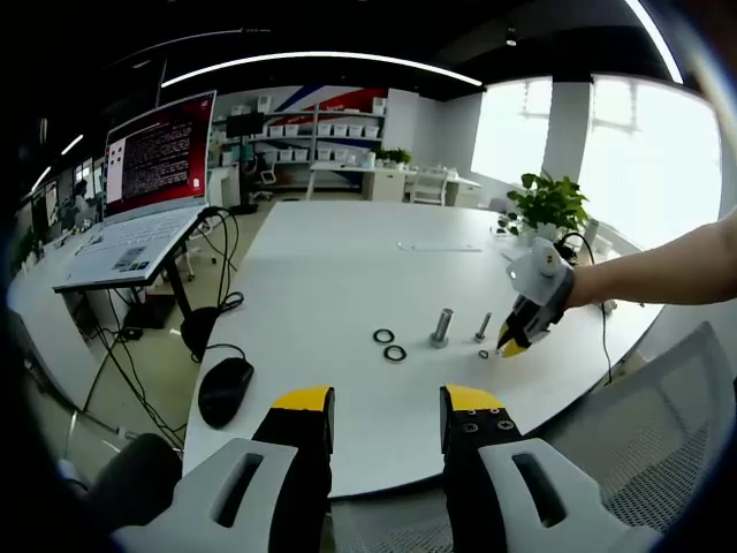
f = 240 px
Of the small stud at (483, 327) and the spot at (370, 104), the lower depth value goes to the small stud at (483, 327).
Of the spot at (325, 271) and the spot at (220, 453), the lower depth value goes to the spot at (220, 453).
Of the spot at (525, 410) and the spot at (508, 236), the lower depth value goes to the spot at (525, 410).
Of the spot at (362, 216) and the spot at (349, 242), the lower depth value goes to the spot at (349, 242).
